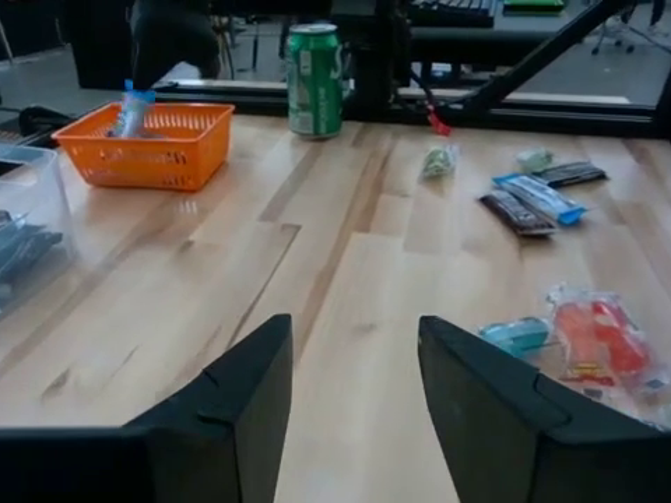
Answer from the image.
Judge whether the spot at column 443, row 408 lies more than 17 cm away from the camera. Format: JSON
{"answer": false}
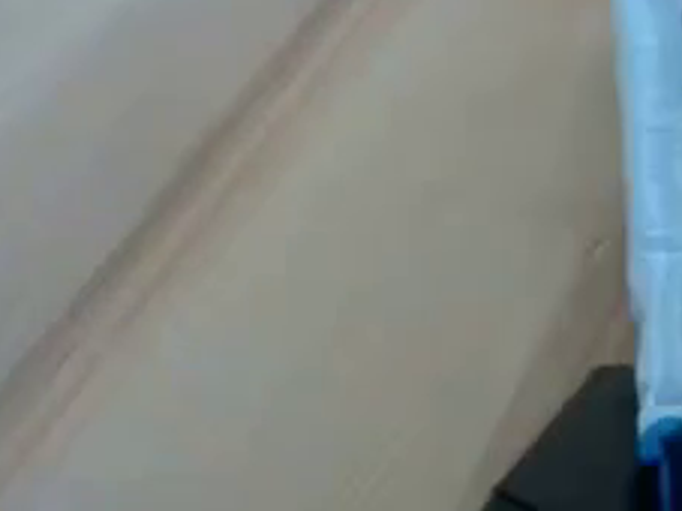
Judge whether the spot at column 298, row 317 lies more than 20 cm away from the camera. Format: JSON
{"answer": false}
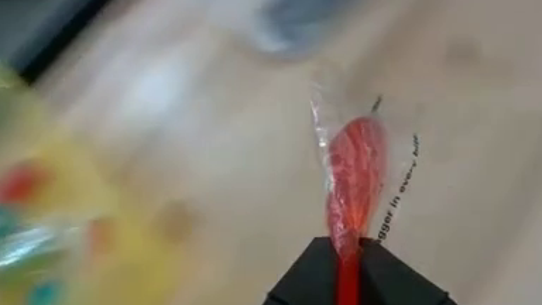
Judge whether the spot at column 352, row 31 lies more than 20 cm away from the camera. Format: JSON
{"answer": true}
